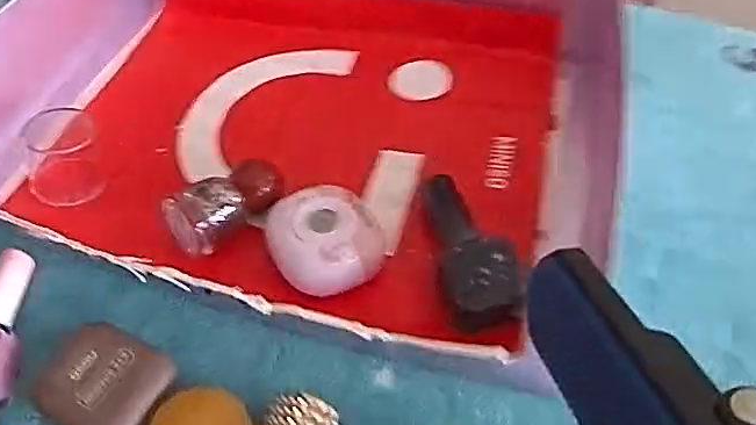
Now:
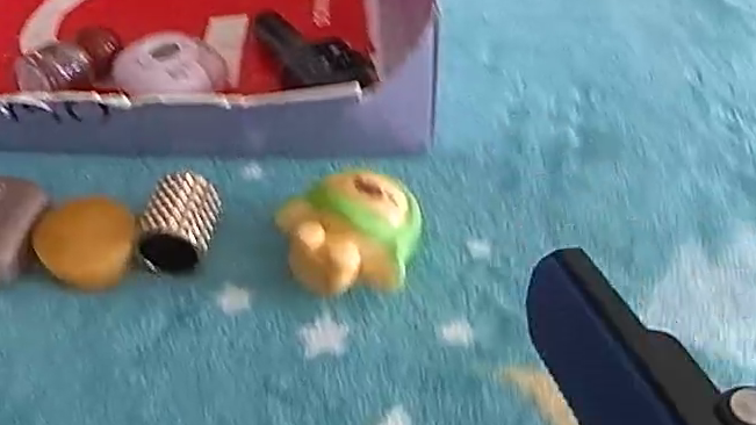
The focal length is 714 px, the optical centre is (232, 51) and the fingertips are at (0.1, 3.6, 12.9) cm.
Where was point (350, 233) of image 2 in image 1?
out of view
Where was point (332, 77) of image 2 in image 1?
[482, 323]
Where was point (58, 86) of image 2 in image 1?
[201, 253]
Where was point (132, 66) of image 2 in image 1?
[285, 230]
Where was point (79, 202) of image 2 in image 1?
[202, 391]
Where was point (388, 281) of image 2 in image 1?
out of view
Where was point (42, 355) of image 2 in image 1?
out of view
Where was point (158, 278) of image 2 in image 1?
out of view
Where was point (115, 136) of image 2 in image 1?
[252, 317]
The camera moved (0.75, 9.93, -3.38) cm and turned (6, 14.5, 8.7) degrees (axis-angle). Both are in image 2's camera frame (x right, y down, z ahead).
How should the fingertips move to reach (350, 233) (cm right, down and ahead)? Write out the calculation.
Match in image 1: out of view, so can't triangulate
Estimated depth ≈ 20.7 cm
Right of the camera ≈ 3.5 cm
Down from the camera ≈ 5.5 cm
Offset = (right, down, depth) - fingertips = (3.5, 5.5, 20.7) - (0.1, 3.6, 12.9) = (3.4, 1.9, 7.8) cm
Would the fingertips close on that exact spot? no
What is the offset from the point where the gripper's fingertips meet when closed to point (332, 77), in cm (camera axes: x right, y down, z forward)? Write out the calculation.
Match in image 1: (482, 323)
Lens distortion: large, but it has little effect on this depth
With the camera's turn undone = (482, 323) rotated by (-6, -14.5, -8.7) degrees = (341, 365)
Parallax in y = 365 - 77 = 288 px
Pixels from centre = 365 - 51 = 314 px
Depth = (focal length × move down - pixels from centre × move ahead) / parallax = (714 × 9.93 - 314 × (-3.38)) / 288 = (7090.02 - (-1061.32)) / 288 = 8151.34 / 288 = 28.3 cm
Right of the camera = (x - centre x) × depth / focal length = (332 - 232) × 28.3 / 714 = 4.0 cm
Down from the camera = (y - centre y) × depth / focal length = (77 - 51) × 28.3 / 714 = 1.0 cm
Offset = (right, down, depth) - fingertips = (4.0, 1.0, 28.3) - (0.1, 3.6, 12.9) = (3.9, -2.6, 15.4) cm
Would the fingertips close on that exact spot? no
